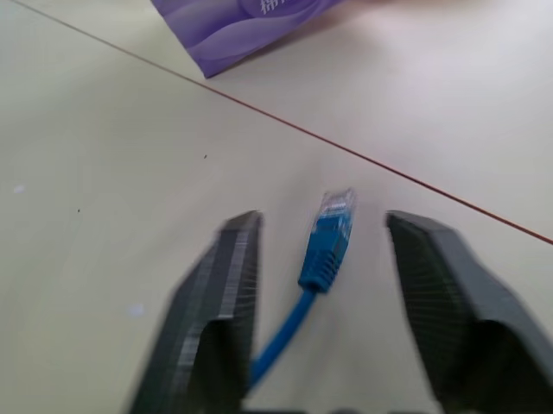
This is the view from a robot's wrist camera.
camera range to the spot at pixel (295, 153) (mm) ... 156
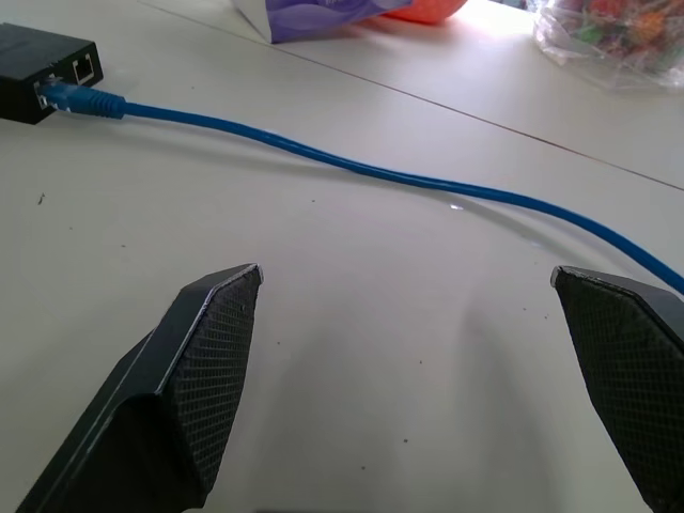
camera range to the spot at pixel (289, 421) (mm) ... 101
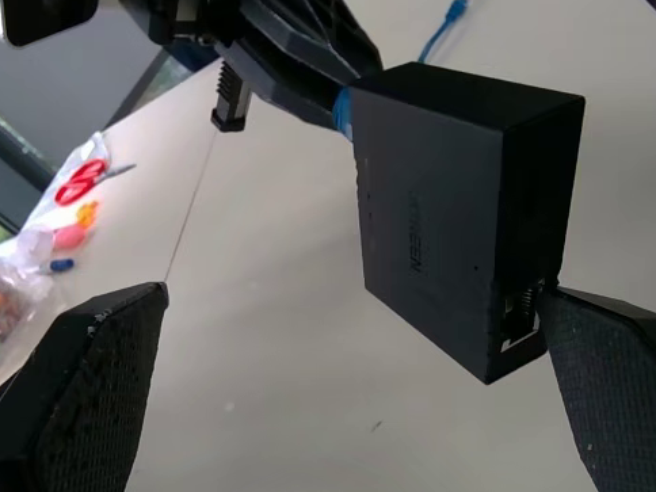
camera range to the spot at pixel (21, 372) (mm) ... 65
